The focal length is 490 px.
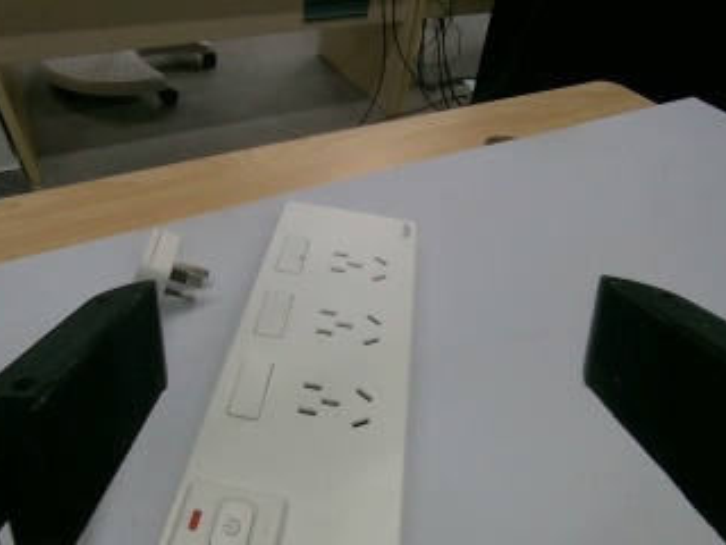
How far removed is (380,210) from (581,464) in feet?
0.660

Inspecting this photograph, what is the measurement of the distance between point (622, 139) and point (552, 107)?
0.104m

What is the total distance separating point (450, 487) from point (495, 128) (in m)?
0.387

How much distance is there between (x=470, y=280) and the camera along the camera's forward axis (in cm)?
31.9

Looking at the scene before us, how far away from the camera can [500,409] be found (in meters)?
0.255

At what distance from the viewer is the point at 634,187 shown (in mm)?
423

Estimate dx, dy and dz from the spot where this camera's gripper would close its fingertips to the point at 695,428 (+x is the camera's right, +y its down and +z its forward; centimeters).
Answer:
(5.0, 1.6, -3.5)

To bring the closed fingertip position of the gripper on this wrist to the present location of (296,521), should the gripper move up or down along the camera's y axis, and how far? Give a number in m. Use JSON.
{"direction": "down", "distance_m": 0.084}

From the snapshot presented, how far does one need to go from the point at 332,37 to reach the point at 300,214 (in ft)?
5.995

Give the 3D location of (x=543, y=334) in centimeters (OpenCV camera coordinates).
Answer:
(10.4, 3.6, 29.5)

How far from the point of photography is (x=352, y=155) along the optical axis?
0.442m

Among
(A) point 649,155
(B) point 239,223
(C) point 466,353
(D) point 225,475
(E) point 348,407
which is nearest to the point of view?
(D) point 225,475

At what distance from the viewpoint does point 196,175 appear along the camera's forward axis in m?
0.392

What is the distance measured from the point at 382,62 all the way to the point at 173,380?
1616 mm

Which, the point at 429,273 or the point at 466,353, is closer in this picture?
the point at 466,353

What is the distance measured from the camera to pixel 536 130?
1.697 feet

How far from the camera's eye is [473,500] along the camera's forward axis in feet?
0.723

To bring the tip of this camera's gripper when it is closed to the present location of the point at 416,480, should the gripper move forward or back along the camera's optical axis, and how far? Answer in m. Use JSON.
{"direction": "forward", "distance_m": 0.109}

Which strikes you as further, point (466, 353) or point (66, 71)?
point (66, 71)

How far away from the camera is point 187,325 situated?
263mm

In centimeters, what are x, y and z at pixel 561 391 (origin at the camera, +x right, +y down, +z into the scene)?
(10.4, 6.3, 26.8)

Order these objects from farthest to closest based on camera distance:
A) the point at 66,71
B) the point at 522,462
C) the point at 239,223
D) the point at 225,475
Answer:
the point at 66,71, the point at 239,223, the point at 522,462, the point at 225,475

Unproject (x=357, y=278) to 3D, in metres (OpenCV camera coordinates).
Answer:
(-0.004, 0.003, 0.271)

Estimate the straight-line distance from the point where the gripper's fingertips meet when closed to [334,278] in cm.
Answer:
15.5

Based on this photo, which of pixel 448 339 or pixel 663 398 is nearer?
pixel 663 398

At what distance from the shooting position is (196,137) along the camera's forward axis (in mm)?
1497

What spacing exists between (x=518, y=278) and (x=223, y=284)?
0.612 feet
